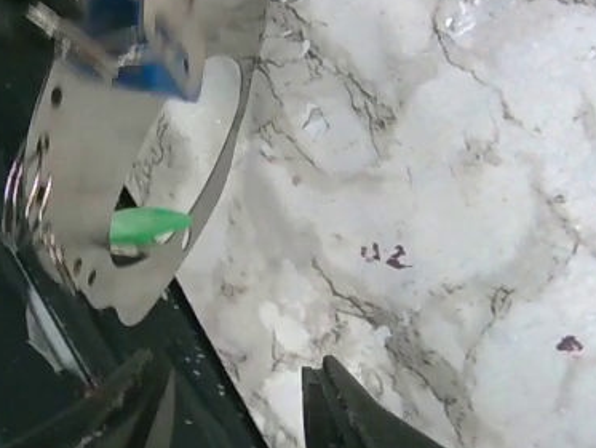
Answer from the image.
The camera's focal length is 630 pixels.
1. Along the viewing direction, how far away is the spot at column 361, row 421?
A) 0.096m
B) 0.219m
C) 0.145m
A
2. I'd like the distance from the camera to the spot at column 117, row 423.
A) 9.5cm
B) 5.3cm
A
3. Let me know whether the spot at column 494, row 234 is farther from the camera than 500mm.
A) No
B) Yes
A
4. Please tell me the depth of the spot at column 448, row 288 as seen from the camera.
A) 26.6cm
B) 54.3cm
A
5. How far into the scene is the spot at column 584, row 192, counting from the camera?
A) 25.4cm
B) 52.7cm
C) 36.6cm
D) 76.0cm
A
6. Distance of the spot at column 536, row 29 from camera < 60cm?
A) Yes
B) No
A
